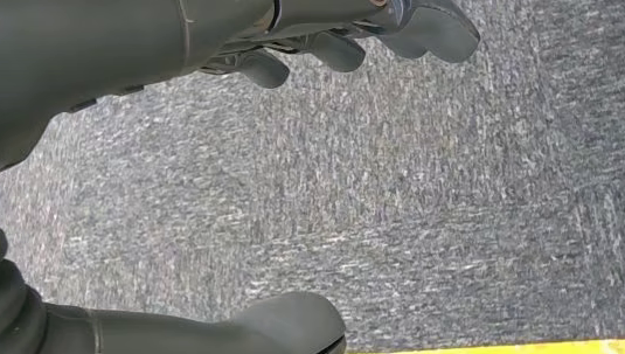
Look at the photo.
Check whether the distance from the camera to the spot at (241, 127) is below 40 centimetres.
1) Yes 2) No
2
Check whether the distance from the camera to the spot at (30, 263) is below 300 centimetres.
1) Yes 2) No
1
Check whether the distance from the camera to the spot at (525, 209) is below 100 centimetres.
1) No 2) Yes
2
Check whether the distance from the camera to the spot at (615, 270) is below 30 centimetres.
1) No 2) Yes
1
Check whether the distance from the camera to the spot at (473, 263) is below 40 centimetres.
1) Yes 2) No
2
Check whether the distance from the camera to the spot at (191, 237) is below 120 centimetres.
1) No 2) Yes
2
